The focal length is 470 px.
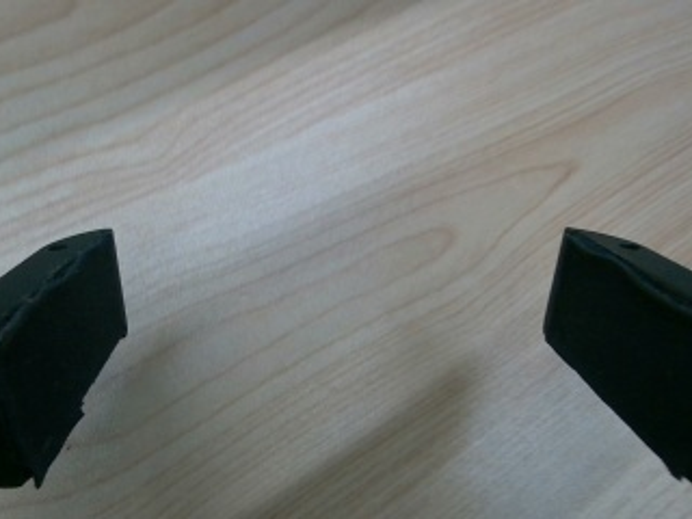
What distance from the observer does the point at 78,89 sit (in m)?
0.13

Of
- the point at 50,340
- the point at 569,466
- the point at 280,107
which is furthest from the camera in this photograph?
the point at 280,107

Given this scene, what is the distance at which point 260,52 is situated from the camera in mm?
145

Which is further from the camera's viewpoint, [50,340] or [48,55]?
[48,55]

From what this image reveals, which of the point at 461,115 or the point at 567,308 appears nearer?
the point at 567,308

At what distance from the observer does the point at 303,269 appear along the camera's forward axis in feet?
0.39

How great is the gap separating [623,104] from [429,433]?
0.13 m

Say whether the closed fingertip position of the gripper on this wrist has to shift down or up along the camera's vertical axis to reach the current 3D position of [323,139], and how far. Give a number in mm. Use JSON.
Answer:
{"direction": "up", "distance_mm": 37}

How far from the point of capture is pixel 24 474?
5.9 centimetres

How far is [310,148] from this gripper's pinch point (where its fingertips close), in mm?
41

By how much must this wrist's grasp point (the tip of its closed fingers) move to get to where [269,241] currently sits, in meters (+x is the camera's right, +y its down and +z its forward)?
(-0.019, -0.007, 0.007)

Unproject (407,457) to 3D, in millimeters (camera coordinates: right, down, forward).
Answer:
(13, 44, 105)

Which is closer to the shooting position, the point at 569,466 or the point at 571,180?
the point at 569,466

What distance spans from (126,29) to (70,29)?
0.054 ft

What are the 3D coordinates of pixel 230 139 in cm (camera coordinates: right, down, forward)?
(-3.3, -3.4, 13.0)

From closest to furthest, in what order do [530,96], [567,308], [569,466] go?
[567,308] < [569,466] < [530,96]

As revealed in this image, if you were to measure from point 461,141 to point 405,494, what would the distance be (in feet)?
0.32

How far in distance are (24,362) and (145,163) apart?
0.243 ft

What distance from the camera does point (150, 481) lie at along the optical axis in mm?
92

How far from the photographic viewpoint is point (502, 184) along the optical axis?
14.1cm

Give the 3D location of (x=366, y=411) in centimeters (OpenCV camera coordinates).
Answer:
(0.4, 3.4, 10.7)

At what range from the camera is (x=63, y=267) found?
0.07 metres

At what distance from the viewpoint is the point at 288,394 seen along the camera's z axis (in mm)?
105

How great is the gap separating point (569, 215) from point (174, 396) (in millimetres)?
118

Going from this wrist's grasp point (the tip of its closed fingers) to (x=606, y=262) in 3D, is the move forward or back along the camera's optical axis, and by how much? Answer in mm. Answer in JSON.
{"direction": "back", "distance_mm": 32}

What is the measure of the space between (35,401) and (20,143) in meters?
0.09

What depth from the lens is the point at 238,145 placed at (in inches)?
5.09
